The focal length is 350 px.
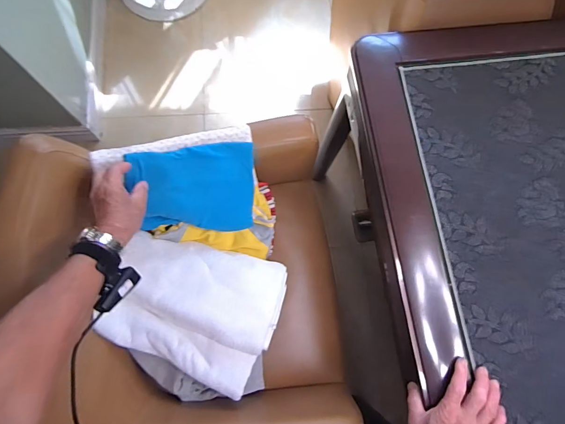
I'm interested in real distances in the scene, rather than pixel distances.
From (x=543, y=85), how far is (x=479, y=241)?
36.7 centimetres

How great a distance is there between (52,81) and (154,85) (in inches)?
18.18

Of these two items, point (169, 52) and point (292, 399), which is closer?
point (292, 399)

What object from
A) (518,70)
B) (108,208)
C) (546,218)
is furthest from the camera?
(518,70)

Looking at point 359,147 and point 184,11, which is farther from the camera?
point 184,11

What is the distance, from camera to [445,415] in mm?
535

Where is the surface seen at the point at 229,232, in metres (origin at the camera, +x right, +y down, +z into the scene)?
(-0.127, 0.049, 0.853)

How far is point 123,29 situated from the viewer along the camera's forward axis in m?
1.58

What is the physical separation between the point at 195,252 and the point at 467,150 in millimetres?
599

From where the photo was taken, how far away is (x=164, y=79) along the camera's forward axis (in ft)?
5.26

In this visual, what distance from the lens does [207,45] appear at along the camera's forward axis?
1.62 metres

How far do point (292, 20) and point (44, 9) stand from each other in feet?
3.15

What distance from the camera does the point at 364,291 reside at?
1355 millimetres

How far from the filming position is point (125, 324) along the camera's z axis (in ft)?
2.36

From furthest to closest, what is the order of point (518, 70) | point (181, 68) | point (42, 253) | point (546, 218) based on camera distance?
point (181, 68) > point (518, 70) > point (546, 218) > point (42, 253)

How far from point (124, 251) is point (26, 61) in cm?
81.1

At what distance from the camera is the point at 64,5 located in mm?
1294

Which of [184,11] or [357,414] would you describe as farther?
[184,11]

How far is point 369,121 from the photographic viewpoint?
693 mm

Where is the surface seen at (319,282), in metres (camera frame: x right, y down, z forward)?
(0.098, 0.191, 0.960)

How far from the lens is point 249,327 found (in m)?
0.72

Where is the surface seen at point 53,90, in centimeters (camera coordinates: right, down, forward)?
(-78.4, -41.5, 121.4)

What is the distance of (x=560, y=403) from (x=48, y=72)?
160.9 centimetres
